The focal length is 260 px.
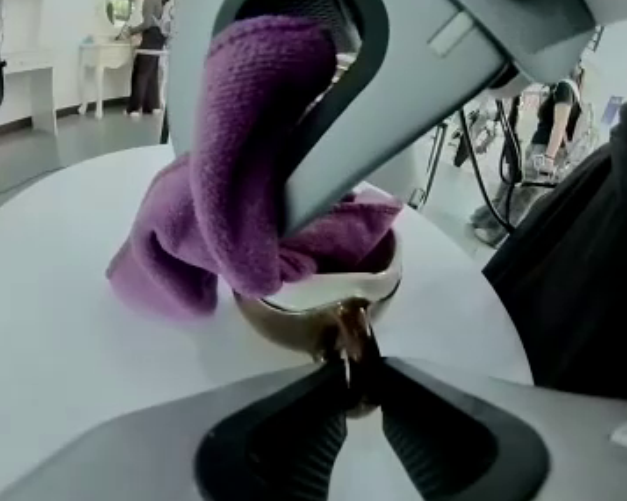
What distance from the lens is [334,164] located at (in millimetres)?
94

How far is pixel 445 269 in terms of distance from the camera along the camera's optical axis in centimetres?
26.6

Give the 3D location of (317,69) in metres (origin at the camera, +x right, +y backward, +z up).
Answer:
(0.000, -0.082, 0.064)

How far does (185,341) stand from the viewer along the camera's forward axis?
16.5 cm

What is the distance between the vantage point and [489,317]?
21.9 cm

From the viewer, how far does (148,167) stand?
29.7 cm

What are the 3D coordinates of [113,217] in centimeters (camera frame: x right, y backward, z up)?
(-19.4, -23.0, 2.9)

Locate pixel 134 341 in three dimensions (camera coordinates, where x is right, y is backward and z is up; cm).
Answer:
(-11.7, -15.6, -5.9)

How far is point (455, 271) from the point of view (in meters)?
0.266

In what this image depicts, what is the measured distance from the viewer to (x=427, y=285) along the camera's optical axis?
0.242 meters

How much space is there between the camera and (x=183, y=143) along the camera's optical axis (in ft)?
0.351

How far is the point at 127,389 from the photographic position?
0.436ft

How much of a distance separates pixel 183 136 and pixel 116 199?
0.206m
